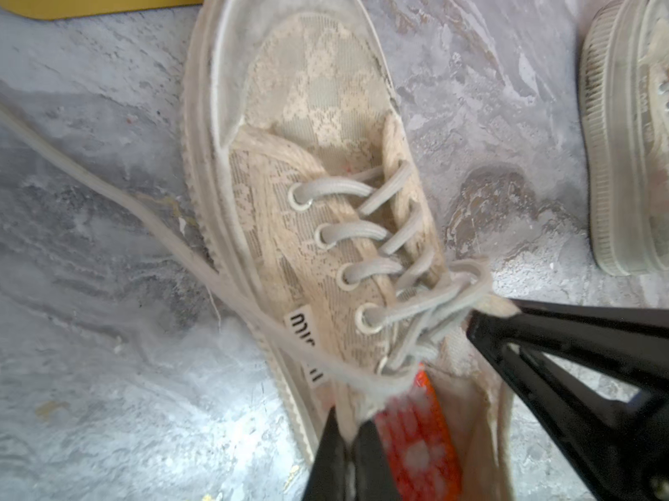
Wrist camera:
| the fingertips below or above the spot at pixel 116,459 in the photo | Above |
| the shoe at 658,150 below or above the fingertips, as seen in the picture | Above |
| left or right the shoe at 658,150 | Right |
